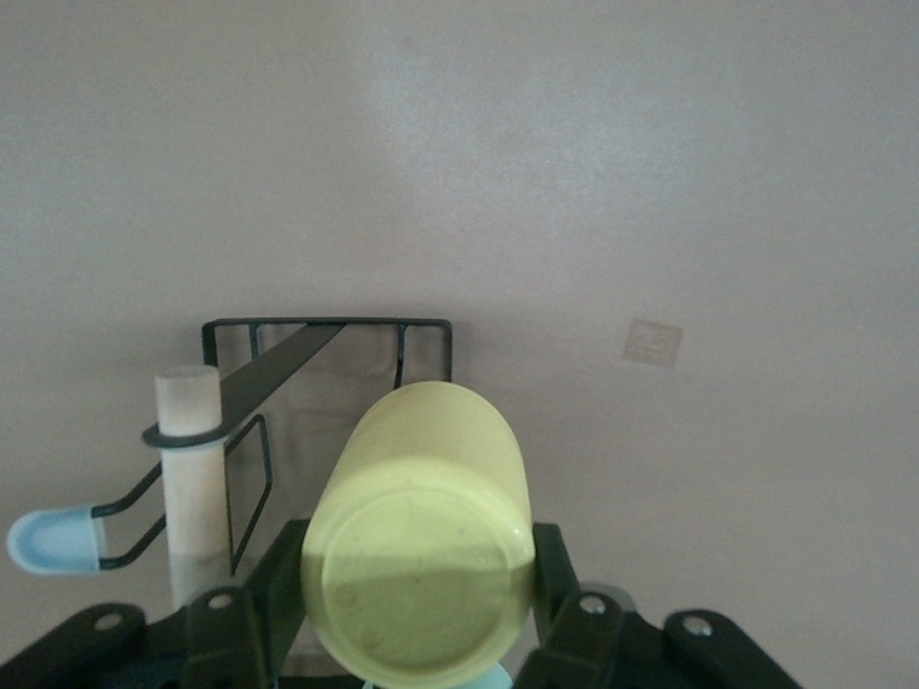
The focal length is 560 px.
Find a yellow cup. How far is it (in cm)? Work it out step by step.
Position in the image: (425, 546)
Edges: (306, 535), (532, 535)
Size in the image = 532 − 306 = 226 px
Physical size ≈ 5.7 cm
Distance = focal length × physical size / size in the image = 560 × 5.7 / 226 = 14.1 cm
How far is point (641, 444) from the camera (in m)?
0.32
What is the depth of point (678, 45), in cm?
27.6
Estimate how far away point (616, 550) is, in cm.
32.8
